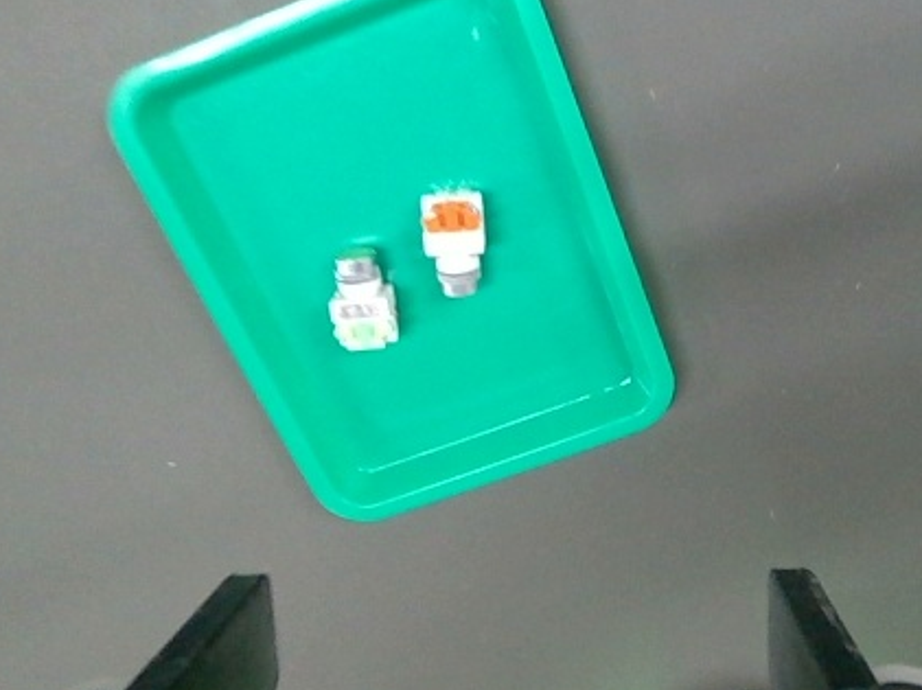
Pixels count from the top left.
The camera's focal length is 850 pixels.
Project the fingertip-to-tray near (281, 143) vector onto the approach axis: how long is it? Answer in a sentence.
I'd say 37.7 cm.
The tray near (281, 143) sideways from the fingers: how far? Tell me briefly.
17.6 cm left, roughly.
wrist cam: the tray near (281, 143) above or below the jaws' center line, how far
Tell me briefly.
13.2 cm up relative to the gripper axis.
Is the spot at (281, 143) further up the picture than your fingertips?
Yes.
